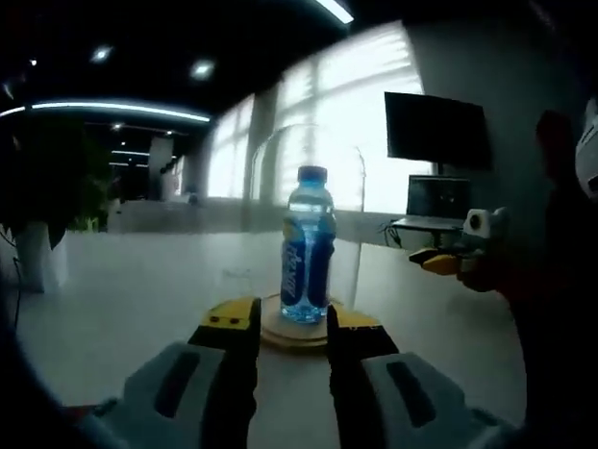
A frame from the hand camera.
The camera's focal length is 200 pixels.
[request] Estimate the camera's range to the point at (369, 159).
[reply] 1464 millimetres from the camera.
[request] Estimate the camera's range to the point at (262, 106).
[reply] 2543 millimetres from the camera.
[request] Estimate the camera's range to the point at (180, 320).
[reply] 241 millimetres from the camera.
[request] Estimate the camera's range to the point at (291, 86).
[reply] 2128 millimetres from the camera.
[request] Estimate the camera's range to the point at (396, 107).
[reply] 841 millimetres from the camera.
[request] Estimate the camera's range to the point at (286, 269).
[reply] 267 millimetres from the camera.
